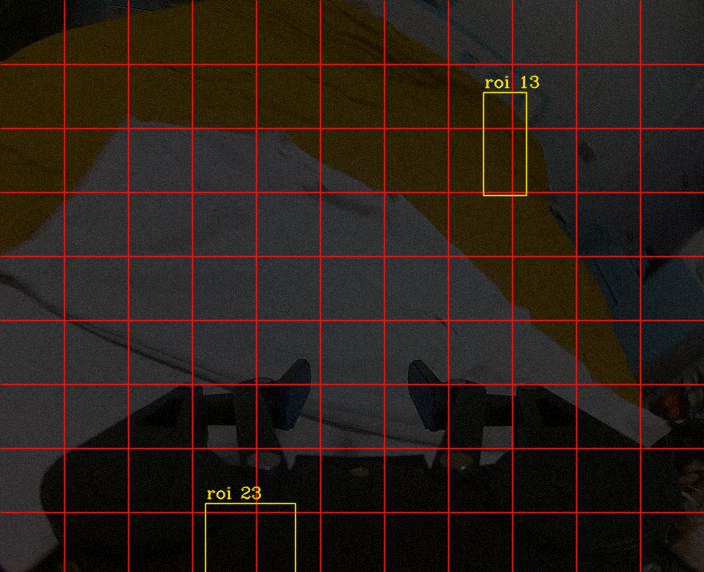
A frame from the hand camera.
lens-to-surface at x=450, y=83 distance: 42.1 inches
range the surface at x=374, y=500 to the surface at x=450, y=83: 53.6 inches
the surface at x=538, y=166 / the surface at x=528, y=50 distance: 29.2 inches
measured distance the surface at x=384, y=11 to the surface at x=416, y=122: 42.8 inches
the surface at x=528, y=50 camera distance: 46.5 inches
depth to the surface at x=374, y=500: 2.0 inches
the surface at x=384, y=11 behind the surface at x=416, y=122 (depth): 20.2 inches
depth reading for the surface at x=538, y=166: 44.0 inches
